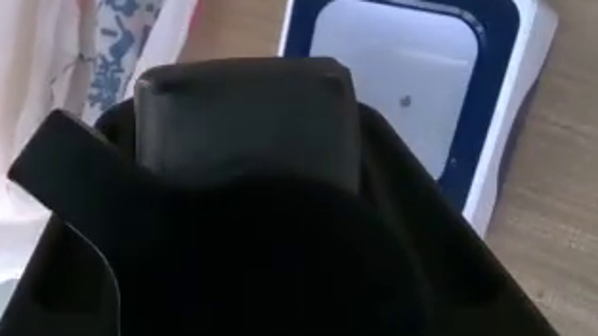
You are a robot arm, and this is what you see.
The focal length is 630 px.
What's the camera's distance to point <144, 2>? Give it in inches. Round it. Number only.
14
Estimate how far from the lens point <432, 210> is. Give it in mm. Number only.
102
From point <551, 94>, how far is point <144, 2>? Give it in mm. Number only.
223
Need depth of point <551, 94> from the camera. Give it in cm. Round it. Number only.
29
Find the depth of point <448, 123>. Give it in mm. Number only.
244
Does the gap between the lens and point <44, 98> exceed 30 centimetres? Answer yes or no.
yes
